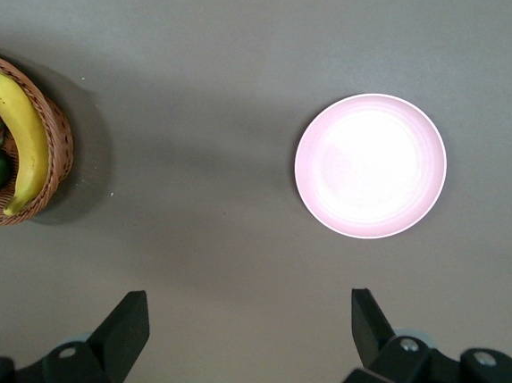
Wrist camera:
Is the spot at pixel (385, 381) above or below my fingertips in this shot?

below

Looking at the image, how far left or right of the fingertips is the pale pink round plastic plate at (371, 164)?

14.8 cm to the right

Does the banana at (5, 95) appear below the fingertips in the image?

no

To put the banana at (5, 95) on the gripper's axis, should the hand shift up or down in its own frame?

up

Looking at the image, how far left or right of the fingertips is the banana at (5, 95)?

31.7 cm to the left

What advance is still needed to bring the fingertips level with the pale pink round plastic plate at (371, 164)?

about 31.2 cm

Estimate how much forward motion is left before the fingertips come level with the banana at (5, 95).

about 27.9 cm

